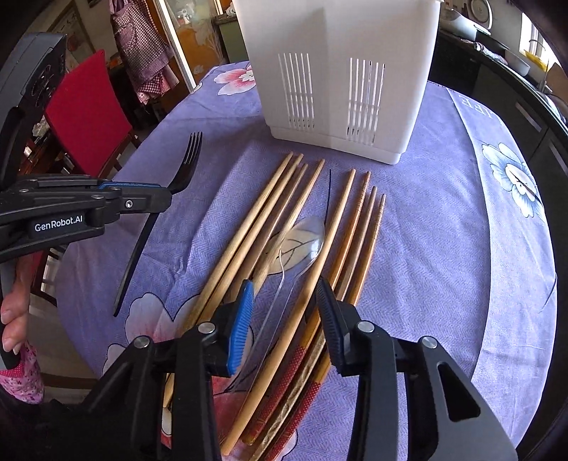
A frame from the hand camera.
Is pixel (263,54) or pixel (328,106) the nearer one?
pixel (263,54)
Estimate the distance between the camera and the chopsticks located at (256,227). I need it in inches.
6.4
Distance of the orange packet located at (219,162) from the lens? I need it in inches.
no orange packet in view
